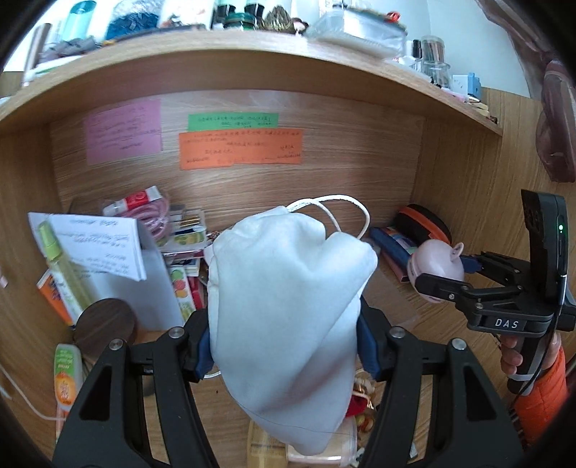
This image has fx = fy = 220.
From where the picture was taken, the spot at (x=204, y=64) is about 132 mm away.
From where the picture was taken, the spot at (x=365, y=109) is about 364 mm away.
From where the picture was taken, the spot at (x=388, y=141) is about 417 mm away.
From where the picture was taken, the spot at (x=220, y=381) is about 236 mm away.
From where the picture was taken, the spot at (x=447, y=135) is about 359 mm away.
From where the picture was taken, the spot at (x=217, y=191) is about 360 mm away.
